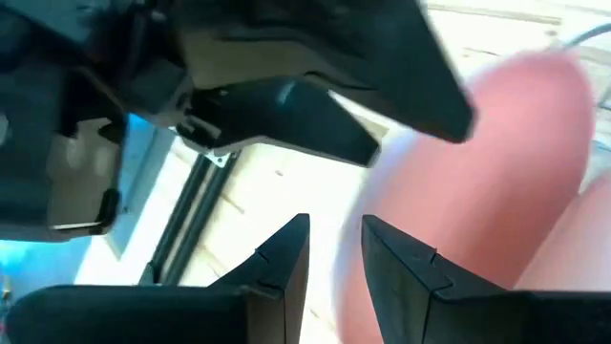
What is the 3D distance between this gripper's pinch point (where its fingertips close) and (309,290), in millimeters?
339

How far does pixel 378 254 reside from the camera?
0.279 ft

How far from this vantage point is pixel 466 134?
0.296 ft

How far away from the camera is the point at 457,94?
3.46 inches

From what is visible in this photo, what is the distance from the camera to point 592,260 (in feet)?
0.897

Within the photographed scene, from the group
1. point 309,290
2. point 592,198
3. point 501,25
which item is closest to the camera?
point 592,198

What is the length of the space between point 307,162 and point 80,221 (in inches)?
14.43

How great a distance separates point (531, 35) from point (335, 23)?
1.189 ft

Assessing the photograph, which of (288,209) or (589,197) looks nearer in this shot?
(589,197)

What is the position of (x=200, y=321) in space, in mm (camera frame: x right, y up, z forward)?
(-12, -17, 35)

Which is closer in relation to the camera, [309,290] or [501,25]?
[501,25]

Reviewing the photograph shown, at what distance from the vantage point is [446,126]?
8.6 cm

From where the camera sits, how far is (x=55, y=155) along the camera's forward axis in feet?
0.266

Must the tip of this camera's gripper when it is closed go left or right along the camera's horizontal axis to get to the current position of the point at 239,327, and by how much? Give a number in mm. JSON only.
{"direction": "left", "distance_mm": 18}

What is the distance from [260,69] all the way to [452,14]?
39.1 cm

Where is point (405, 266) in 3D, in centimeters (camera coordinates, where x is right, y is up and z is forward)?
(2.1, -2.0, 6.8)

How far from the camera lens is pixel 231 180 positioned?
1.740ft

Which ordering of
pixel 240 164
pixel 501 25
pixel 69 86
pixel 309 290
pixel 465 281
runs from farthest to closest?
pixel 240 164
pixel 309 290
pixel 501 25
pixel 69 86
pixel 465 281

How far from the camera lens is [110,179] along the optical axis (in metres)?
0.109

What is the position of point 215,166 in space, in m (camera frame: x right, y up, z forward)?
(-0.161, 0.014, 0.533)

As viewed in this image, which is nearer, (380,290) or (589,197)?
(380,290)

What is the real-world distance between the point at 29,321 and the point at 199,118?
11.4 cm

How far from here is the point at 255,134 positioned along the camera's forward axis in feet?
0.458

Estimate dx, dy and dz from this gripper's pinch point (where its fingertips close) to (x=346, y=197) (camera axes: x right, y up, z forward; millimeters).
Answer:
(40, -11, 303)

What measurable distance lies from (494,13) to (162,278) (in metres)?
0.646

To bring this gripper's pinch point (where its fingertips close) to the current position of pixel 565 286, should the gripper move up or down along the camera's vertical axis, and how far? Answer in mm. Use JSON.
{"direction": "down", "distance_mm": 82}

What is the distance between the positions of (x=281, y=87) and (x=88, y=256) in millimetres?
890
